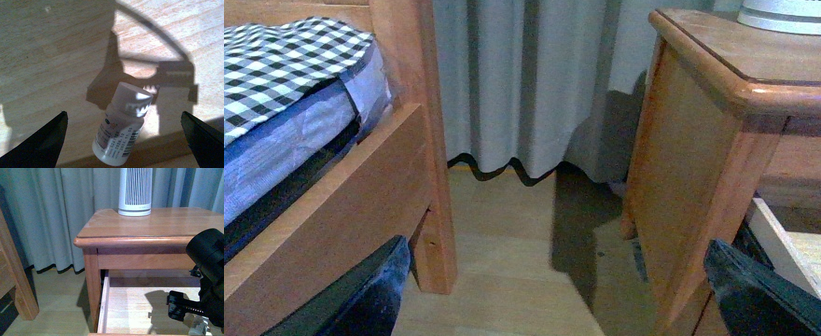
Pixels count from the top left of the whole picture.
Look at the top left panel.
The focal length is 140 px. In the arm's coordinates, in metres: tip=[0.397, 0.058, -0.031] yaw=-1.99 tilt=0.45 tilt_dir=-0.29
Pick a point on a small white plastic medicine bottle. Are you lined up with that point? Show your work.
Small white plastic medicine bottle: pixel (120, 133)
Going straight down, the gripper lands at: (123, 116)
Error right in the image ≈ -0.001 m
Error up in the image ≈ -0.007 m
Image right, in the arm's axes = (cos(yaw), sin(yaw)) = (cos(-1.99), sin(-1.99)) = (-0.407, -0.913)
Image up, in the arm's axes = (-sin(yaw), cos(yaw)) = (0.913, -0.407)
Move = error right × image right + error up × image up = -0.001 × (-0.407, -0.913) + (-0.007) × (0.913, -0.407) = (-0.006, 0.004) m
Goal = tip + move = (0.397, 0.058) + (-0.006, 0.004) = (0.391, 0.062) m
Distance to move = √((-0.006)² + 0.004²) = 0.007 m
Lined up (within 0.02 m)? 0.007 < 0.02, so yes
